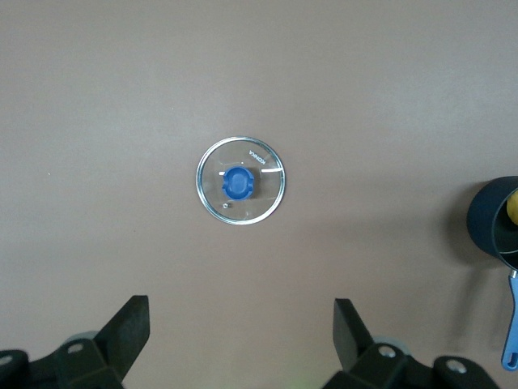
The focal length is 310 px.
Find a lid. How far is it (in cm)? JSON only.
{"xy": [239, 174], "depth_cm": 56.0}
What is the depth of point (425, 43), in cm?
56.5
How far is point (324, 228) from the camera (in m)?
0.622
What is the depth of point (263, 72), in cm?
58.5
